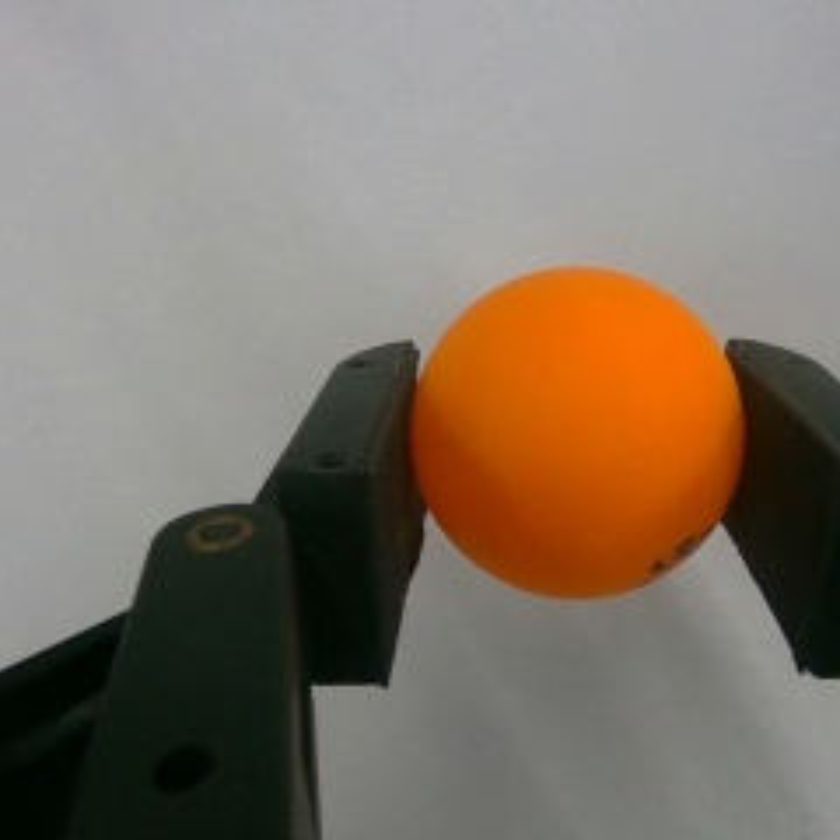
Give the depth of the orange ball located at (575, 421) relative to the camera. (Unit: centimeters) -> approx. 8.7 cm
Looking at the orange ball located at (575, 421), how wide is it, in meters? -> approx. 0.041 m
